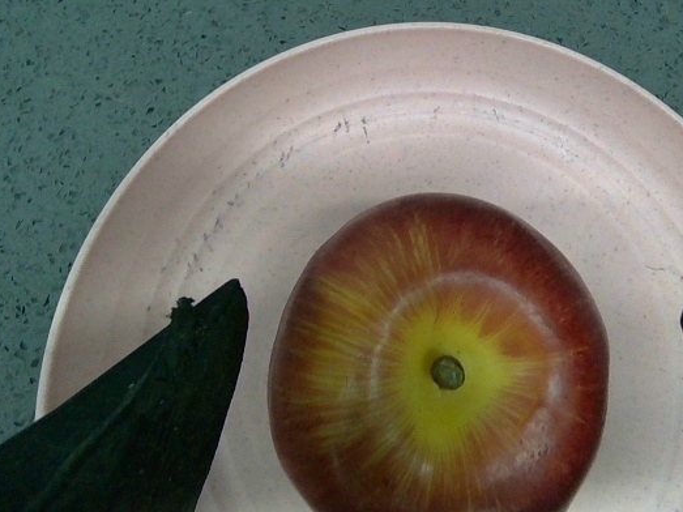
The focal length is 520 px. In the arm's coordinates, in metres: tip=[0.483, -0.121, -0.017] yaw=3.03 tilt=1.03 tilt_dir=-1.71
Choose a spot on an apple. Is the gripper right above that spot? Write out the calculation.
Apple: at (436, 382)
Where the gripper would land: (464, 301)
Gap right in the image ≈ -0.005 m
Gap up in the image ≈ -0.016 m
Image right, in the arm's axes = (cos(yaw), sin(yaw)) = (cos(3.03), sin(3.03)) = (-0.994, 0.111)
Image up, in the arm's axes = (-sin(yaw), cos(yaw)) = (-0.111, -0.994)
Move = gap right * image right + gap up * image up = -0.005 * (-0.994, 0.111) + (-0.016) * (-0.111, -0.994) = (0.007, 0.015) m
New position = tip + move = (0.483, -0.121) + (0.007, 0.015) = (0.490, -0.106) m
Length of the move = sqrt(0.007^2 + 0.015^2) = 0.017 m
Lined up (within 0.02 m)? 0.017 < 0.02, so yes
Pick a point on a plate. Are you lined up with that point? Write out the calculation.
Plate: at (365, 116)
Where the gripper would land: (464, 301)
Gap right in the image ≈ -0.023 m
Gap up in the image ≈ 0.083 m
Image right, in the arm's axes = (cos(yaw), sin(yaw)) = (cos(3.03), sin(3.03)) = (-0.994, 0.111)
Image up, in the arm's axes = (-sin(yaw), cos(yaw)) = (-0.111, -0.994)
Move = gap right * image right + gap up * image up = -0.023 * (-0.994, 0.111) + 0.083 * (-0.111, -0.994) = (0.014, -0.085) m
New position = tip + move = (0.483, -0.121) + (0.014, -0.085) = (0.497, -0.206) m
Length of the move = sqrt(0.014^2 + (-0.085)^2) = 0.086 m
Lined up (within 0.02 m)? 0.086 >= 0.02, so no
